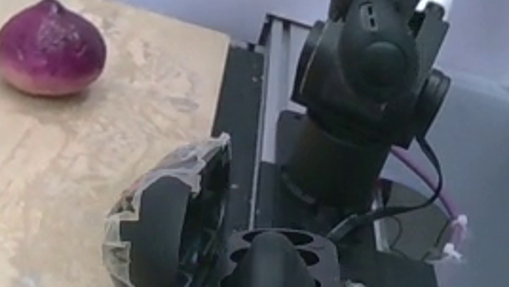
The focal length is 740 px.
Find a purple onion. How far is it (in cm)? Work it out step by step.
Position in the image: (48, 50)
Opposite edges: (14, 17), (85, 88)
Size in pixels = sqrt((85 - 14)**2 + (88 - 17)**2) = 100 px
Real size ~ 6.6 cm
Distance = focal length * real size / size in pixels = 740 * 6.6 / 100 = 48.8 cm
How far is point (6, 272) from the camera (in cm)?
38.7
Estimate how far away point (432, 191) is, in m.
0.58
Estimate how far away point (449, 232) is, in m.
0.54
